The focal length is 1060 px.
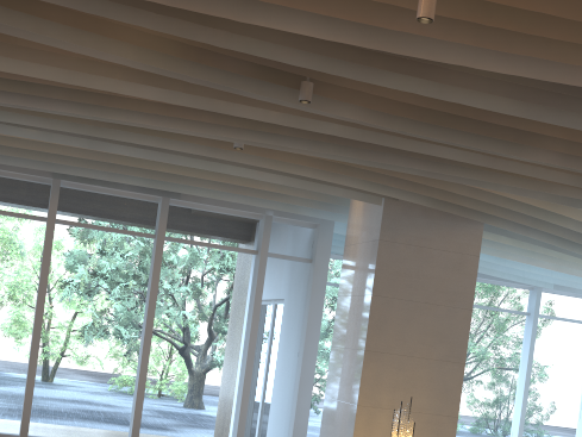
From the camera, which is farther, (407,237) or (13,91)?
(407,237)

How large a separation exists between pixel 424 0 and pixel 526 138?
3097 millimetres

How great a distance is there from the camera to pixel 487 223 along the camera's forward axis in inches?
480

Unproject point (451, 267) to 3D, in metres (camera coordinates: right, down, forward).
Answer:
(1.84, 0.56, 12.10)

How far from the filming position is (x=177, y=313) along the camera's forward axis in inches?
547

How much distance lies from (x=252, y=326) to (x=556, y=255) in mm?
4951

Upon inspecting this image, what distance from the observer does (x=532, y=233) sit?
12856mm

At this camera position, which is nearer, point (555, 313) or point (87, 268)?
point (87, 268)

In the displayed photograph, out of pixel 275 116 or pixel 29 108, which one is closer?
pixel 275 116

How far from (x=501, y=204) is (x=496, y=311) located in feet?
25.6

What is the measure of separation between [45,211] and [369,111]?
679 cm

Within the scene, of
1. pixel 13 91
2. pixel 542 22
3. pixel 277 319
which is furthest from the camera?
pixel 277 319

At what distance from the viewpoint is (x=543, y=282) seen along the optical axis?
19.2 metres

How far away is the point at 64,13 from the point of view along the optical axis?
678 centimetres

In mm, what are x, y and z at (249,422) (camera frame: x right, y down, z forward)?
(-564, 2733, 14022)

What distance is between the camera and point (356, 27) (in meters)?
6.06

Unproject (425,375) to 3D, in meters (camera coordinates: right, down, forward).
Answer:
(1.54, 1.79, 11.91)

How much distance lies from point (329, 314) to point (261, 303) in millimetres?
4651

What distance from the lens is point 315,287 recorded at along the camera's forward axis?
14.2m

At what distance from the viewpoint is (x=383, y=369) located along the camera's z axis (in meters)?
11.8

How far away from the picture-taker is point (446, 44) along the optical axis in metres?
6.14

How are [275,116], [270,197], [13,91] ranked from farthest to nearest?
[270,197]
[13,91]
[275,116]

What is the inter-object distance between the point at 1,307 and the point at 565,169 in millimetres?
7475
